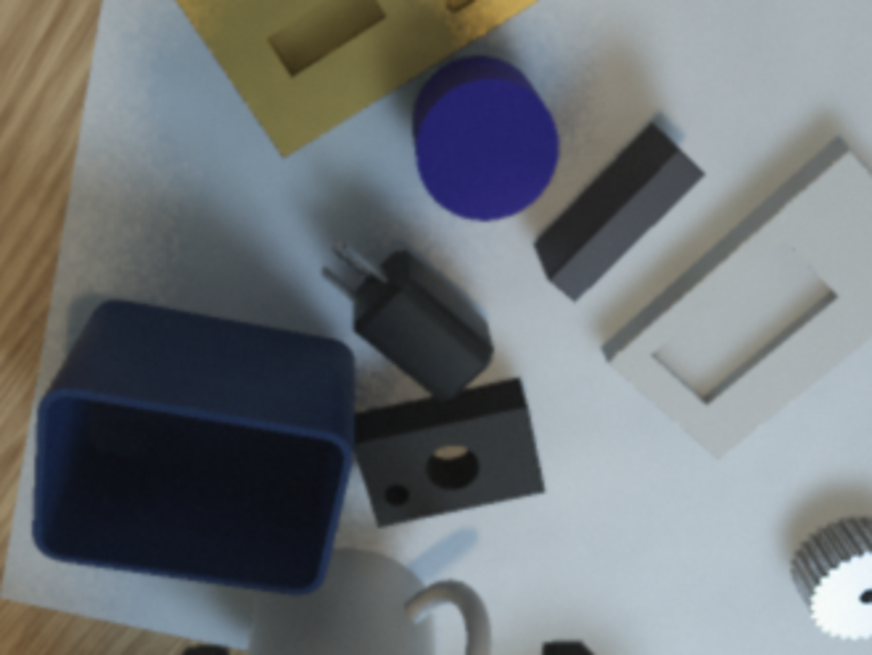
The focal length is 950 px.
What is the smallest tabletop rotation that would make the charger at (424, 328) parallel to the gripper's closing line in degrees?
43
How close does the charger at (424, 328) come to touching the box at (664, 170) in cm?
3.1
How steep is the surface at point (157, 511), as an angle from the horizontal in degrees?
90
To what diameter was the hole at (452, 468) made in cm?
2.1
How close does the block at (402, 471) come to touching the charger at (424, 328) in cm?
1.4
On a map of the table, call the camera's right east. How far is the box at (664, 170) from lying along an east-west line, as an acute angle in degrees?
48
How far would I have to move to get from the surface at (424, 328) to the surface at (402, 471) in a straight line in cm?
6.8
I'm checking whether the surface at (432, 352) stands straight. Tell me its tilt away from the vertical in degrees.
90
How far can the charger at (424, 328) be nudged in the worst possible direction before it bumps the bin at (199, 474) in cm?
1.6
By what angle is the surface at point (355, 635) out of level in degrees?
90
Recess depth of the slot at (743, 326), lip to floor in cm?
0.6
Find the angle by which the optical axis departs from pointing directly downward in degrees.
27
